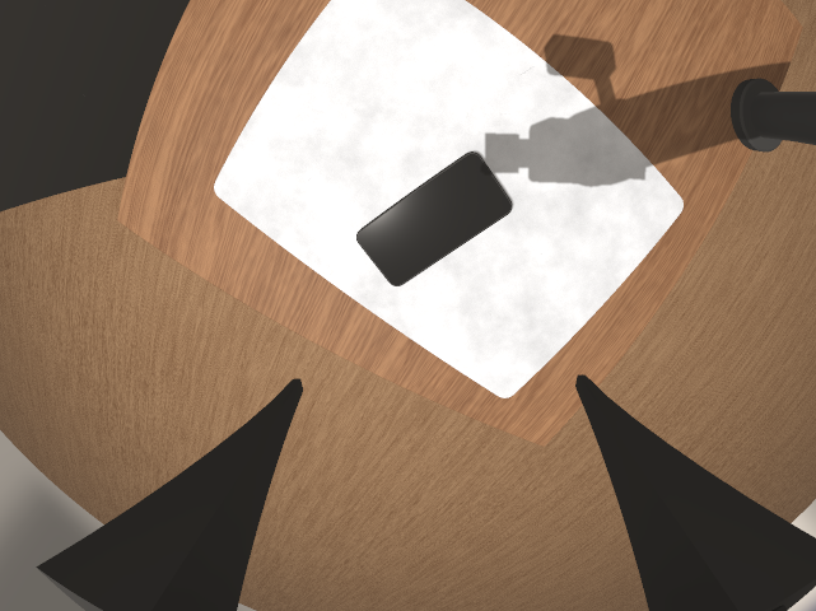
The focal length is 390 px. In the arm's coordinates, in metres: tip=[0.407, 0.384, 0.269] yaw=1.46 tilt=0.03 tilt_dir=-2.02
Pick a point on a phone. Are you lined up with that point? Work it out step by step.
Phone: at (434, 219)
Going straight down, the gripper lands at: (445, 210)
Error right in the picture ~ -0.011 m
Error up in the picture ~ -0.008 m
Picture right, in the arm's axes = (cos(yaw), sin(yaw)) = (cos(1.46), sin(1.46)) = (0.111, 0.994)
Picture up, in the arm's axes = (-sin(yaw), cos(yaw)) = (-0.994, 0.111)
Move = error right * picture right + error up * picture up = -0.011 * (0.111, 0.994) + (-0.008) * (-0.994, 0.111) = (0.007, -0.012) m
Target = tip + move = (0.407, 0.384) + (0.007, -0.012) = (0.414, 0.372) m
Distance to move = sqrt(0.007**2 + (-0.012)**2) = 0.014 m
Lined up (within 0.02 m)? 0.014 < 0.02, so yes
